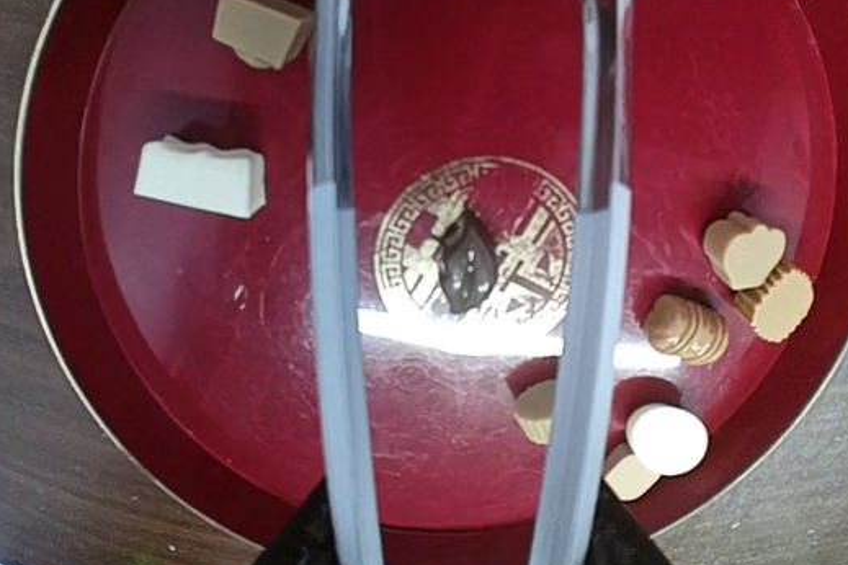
To avoid a collision with the round red plate located at (177, 309), should the gripper sidestep left or right? Answer in JSON.
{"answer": "right"}
Determine whether the tan cube located at (262, 26) must be displaced right or left in the image frame to align with the gripper. Answer in JSON.
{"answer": "right"}
Ignoring horizontal offset, is the tan cube located at (262, 26) down or up from the round red plate located at (177, 309) in the frame? Answer in JSON.
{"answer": "up"}
